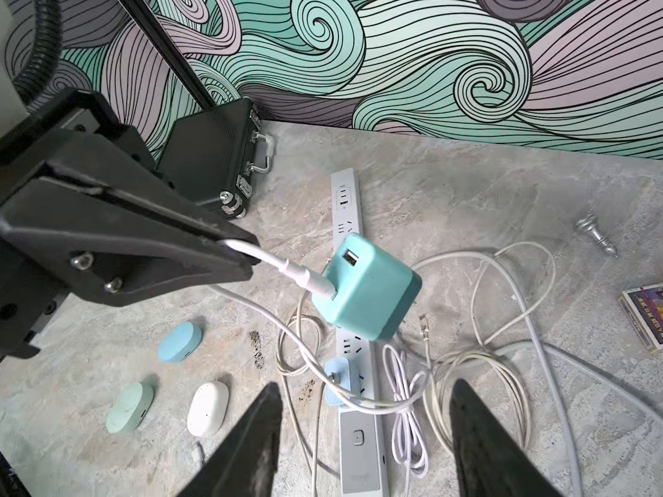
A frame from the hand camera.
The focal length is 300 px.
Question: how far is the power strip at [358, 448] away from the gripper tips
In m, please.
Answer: 0.28 m.

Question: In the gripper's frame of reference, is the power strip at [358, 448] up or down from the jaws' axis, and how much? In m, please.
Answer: 0.25 m down.

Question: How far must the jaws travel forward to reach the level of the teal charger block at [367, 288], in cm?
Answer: 5 cm.

